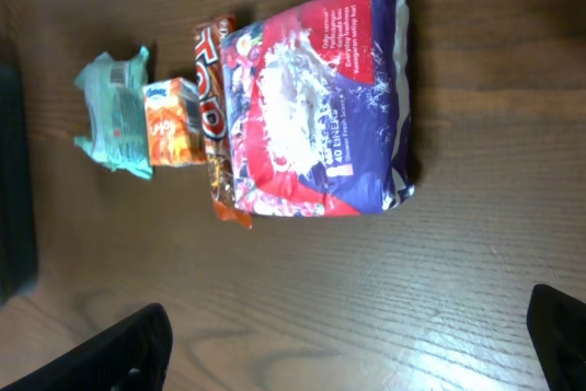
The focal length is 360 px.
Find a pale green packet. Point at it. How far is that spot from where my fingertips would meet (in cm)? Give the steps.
Where the fingertips would meet: at (337, 326), depth ≈ 9.5 cm
Pale green packet: at (112, 80), depth ≈ 32.8 cm
Ahead = object depth − fingertip depth = 32.8 − 9.5 = 23.3 cm
Right of the fingertips ≈ -21.1 cm
Down from the fingertips ≈ -14.2 cm
Total distance = √(ahead² + right² + down²) = √(23.3² + (-21.1)² + (-14.2)²) = 34.5 cm
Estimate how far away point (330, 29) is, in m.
0.197
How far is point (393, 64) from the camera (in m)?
0.199
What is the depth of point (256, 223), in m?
0.308
